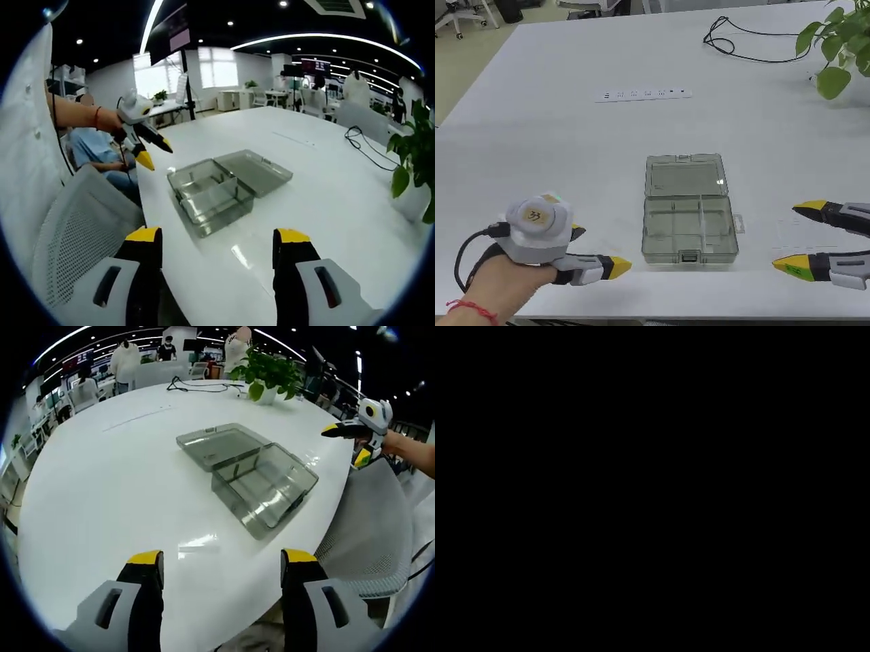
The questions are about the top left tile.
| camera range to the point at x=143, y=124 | 33.5 cm |
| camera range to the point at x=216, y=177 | 34.5 cm |
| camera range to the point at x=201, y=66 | 433.6 cm |
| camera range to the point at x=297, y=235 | 11.5 cm |
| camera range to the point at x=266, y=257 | 17.3 cm |
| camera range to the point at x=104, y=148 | 95.6 cm |
